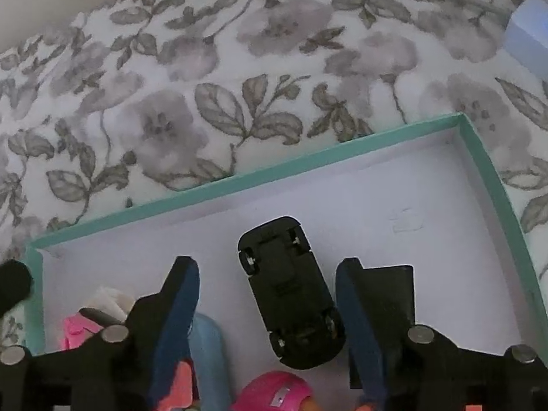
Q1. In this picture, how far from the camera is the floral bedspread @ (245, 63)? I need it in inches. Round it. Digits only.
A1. 10

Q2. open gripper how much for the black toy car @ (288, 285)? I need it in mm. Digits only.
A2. 34

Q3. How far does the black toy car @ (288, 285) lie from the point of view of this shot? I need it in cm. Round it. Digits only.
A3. 16

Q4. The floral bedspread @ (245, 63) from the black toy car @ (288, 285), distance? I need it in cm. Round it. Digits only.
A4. 17

